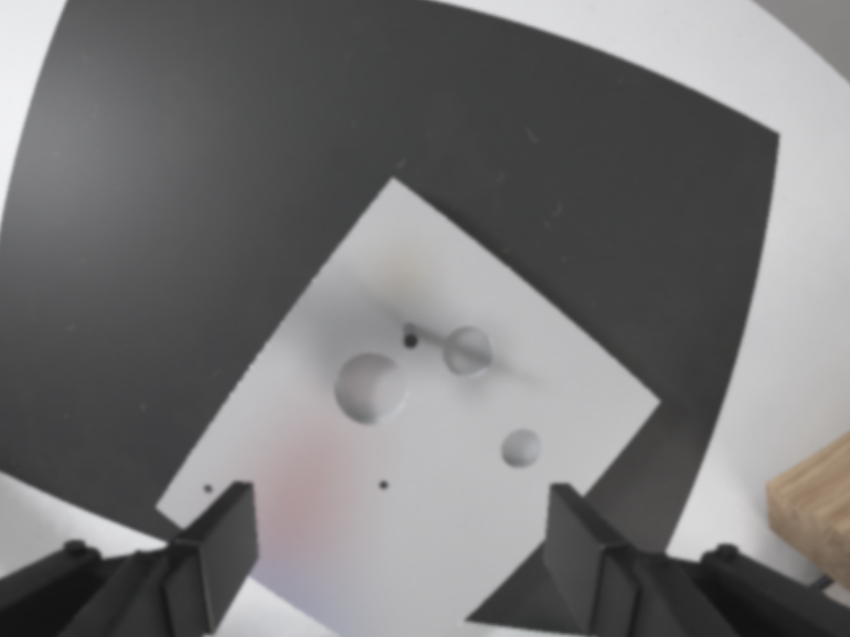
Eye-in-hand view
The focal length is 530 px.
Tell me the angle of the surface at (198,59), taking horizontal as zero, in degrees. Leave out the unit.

0

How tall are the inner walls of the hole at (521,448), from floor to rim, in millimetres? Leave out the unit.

10

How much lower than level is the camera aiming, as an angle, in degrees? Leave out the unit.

85

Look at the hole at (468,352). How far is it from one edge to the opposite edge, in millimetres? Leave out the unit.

21

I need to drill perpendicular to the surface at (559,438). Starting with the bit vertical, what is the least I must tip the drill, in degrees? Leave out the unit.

0

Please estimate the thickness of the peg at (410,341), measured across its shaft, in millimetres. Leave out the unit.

5

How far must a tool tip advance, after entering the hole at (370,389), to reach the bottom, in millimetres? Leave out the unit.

13

